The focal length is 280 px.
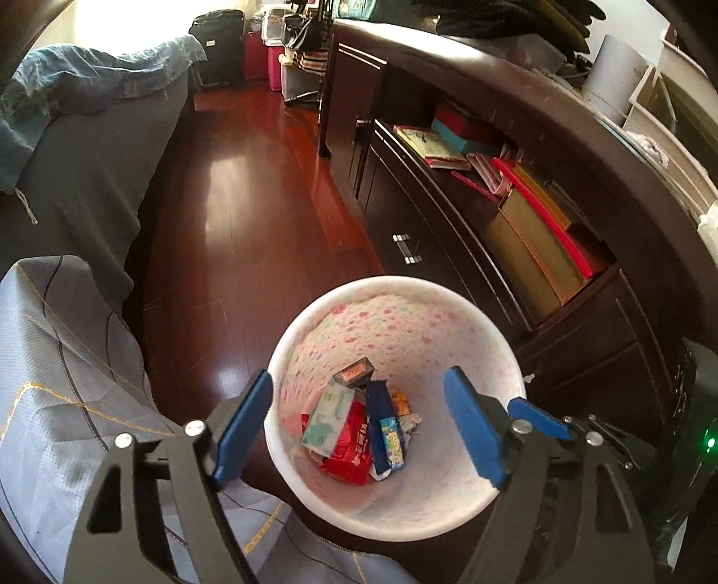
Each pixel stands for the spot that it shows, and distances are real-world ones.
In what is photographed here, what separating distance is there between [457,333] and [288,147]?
1.219 meters

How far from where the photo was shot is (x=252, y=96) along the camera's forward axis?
147.9 centimetres

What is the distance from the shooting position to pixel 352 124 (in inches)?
28.28

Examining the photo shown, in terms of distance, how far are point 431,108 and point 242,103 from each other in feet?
5.023

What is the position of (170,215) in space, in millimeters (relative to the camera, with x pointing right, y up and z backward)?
(-685, 299, -792)

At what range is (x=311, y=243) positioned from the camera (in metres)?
0.833

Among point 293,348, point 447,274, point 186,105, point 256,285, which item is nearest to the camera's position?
point 293,348

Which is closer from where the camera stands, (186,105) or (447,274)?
(447,274)

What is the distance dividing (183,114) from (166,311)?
118.9 centimetres

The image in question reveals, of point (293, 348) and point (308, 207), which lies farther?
point (308, 207)

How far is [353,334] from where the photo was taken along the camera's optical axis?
31.0 centimetres

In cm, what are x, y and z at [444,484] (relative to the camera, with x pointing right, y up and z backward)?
(8.7, -19.1, -22.9)

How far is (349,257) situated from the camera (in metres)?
0.826

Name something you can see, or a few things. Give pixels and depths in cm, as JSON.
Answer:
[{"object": "open shelf", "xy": [530, 234], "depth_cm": 42.6}, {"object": "small grey box", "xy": [356, 371], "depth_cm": 36.7}, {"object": "dark cabinet", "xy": [560, 359], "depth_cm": 28.0}, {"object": "flowered liner", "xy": [399, 287], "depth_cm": 25.0}, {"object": "pale green carton", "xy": [330, 415], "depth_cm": 34.2}, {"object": "dark blue wrapper", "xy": [380, 413], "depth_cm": 37.5}]

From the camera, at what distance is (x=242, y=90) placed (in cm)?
154.7

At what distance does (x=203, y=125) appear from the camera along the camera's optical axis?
1.184 m

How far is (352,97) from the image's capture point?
669 mm

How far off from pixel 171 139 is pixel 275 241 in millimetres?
864
